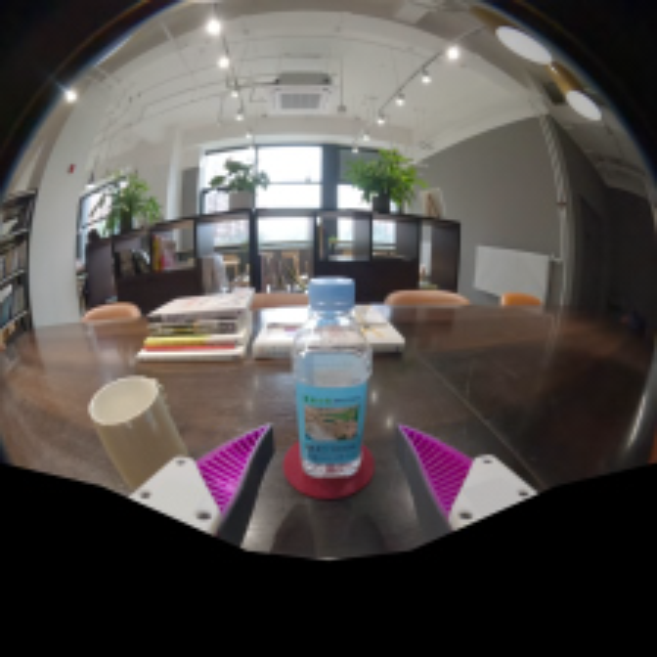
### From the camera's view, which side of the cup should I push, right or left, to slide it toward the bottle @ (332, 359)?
Left.

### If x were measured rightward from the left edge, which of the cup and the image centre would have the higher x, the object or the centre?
The centre.

